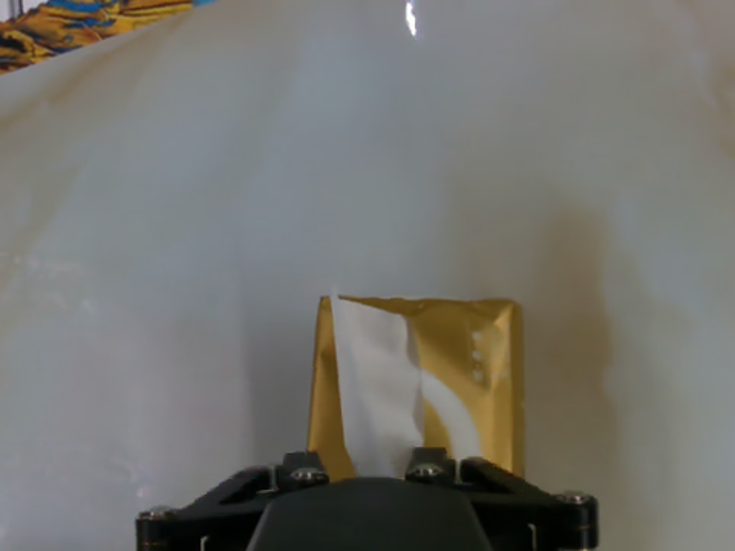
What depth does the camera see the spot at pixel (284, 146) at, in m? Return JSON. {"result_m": 0.378}
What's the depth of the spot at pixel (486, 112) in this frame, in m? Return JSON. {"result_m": 0.355}
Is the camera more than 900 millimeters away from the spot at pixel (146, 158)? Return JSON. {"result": false}
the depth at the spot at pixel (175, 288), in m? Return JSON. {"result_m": 0.378}
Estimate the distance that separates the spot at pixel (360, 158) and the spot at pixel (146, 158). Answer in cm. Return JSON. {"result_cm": 12.6}
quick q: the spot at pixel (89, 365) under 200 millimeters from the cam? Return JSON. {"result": false}
